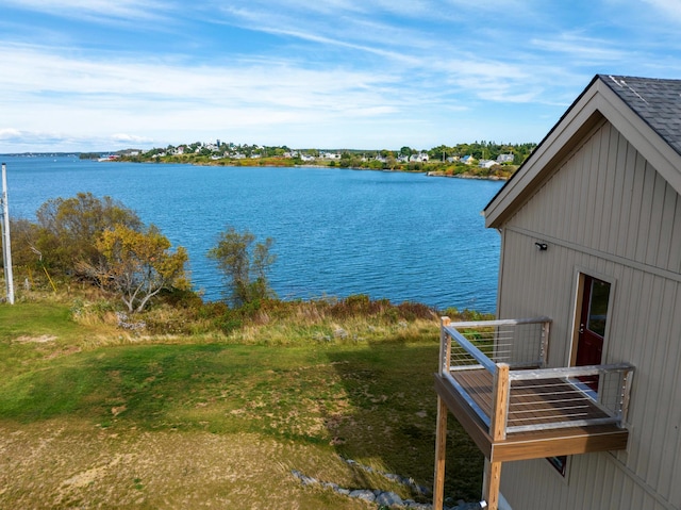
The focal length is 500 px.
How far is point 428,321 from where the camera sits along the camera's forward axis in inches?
875

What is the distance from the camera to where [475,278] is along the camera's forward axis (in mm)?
39781

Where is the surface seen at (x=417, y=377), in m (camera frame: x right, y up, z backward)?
(2.34, -3.71, -15.26)

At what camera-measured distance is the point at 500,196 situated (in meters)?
8.97

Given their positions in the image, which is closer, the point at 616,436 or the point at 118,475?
the point at 616,436

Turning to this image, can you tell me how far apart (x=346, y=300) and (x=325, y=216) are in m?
45.4

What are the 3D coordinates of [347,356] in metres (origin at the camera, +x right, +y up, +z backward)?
(0.24, -3.46, -17.19)

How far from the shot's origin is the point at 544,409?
6930mm

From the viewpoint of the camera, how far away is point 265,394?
1391 centimetres

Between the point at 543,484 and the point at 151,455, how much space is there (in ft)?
25.8

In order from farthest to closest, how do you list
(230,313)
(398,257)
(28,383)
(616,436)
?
(398,257)
(230,313)
(28,383)
(616,436)

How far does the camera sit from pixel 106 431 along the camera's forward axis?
11.9 meters

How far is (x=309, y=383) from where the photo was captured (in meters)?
14.8

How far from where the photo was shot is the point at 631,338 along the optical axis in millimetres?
6207

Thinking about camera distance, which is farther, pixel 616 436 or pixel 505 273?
pixel 505 273

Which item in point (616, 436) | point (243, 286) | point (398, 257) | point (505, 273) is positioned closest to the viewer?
point (616, 436)

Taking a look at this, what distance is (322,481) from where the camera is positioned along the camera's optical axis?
1009cm

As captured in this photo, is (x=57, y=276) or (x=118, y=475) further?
(x=57, y=276)

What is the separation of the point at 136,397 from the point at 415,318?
12852mm

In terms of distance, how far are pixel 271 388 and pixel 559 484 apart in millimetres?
8497

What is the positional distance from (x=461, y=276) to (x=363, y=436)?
2995cm

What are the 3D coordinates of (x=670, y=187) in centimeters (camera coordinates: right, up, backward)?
(364, 74, -553)

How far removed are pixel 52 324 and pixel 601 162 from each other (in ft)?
68.5
